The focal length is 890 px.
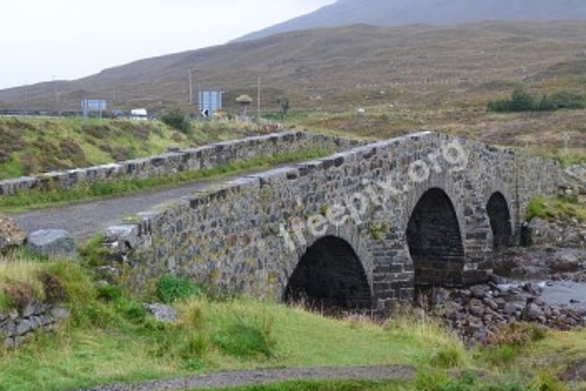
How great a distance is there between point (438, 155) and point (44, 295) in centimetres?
1675

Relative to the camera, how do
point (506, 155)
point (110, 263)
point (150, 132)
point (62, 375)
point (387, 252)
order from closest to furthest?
point (62, 375) → point (110, 263) → point (387, 252) → point (506, 155) → point (150, 132)

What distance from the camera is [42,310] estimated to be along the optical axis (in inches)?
488

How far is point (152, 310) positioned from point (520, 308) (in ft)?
44.5

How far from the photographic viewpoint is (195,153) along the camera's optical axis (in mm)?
26857

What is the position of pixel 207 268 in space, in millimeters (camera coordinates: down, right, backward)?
(1317, -1502, -16249)

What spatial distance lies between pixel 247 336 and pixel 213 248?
278cm

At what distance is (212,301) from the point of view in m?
15.4

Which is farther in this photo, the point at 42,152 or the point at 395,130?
the point at 395,130

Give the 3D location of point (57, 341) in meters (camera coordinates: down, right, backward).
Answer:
(1.94, -3.06, -12.17)

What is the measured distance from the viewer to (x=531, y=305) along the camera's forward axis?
24532 millimetres

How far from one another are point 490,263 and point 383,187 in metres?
8.90

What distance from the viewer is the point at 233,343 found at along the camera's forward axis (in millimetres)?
13712

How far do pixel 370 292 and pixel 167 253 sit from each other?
25.3 feet

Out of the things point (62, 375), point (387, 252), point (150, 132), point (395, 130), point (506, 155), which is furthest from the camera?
point (395, 130)

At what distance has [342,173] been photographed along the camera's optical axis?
20636 millimetres

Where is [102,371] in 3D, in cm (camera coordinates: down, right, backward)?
(223, -237, -1155)

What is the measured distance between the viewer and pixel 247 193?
56.6 feet

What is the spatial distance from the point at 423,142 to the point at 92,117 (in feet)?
88.6

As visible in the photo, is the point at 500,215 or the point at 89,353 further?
the point at 500,215

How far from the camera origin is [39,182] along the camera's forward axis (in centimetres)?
2163

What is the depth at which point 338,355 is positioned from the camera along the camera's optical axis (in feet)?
47.3

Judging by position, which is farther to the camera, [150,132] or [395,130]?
[395,130]
